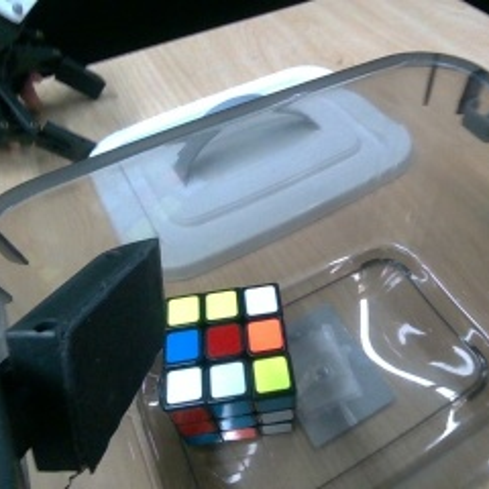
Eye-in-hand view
the colour-tiled puzzle cube aperture needed (cm) ... 5.3
the colour-tiled puzzle cube observed depth (cm) ... 18.4
